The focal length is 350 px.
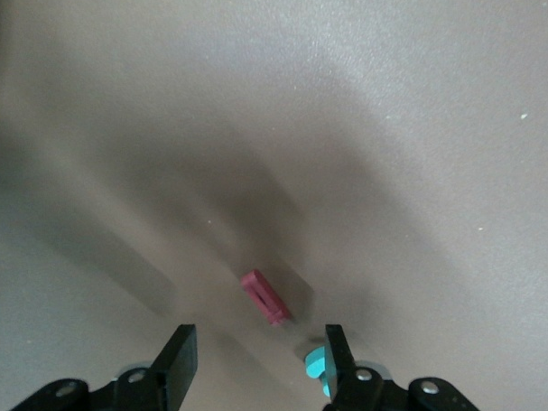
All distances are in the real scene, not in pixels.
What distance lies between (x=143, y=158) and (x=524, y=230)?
16.3 cm

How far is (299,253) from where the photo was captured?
0.506 feet

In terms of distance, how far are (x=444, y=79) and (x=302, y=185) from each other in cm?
6.7

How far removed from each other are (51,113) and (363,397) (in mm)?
154

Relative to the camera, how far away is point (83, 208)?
6.04 inches

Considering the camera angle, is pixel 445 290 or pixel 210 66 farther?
pixel 445 290

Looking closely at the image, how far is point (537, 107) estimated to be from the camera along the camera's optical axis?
0.427ft

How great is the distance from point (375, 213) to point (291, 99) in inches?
2.29

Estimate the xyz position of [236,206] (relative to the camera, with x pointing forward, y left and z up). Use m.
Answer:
(0.149, 0.016, 0.000)

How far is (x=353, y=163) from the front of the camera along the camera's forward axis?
0.462 ft

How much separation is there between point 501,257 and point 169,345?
0.14 metres

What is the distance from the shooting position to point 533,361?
0.17 meters

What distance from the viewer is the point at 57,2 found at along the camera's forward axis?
0.13 meters

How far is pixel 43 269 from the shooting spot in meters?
0.16

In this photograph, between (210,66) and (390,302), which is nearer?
(210,66)

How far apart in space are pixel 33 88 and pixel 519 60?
0.607ft

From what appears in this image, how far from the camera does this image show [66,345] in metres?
0.18

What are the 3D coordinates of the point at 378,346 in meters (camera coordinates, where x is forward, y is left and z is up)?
(0.167, -0.051, -0.068)

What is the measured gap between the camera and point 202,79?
13.4cm

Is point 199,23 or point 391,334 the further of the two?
point 391,334

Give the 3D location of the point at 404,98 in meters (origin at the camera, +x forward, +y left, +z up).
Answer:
(0.132, -0.050, 0.041)
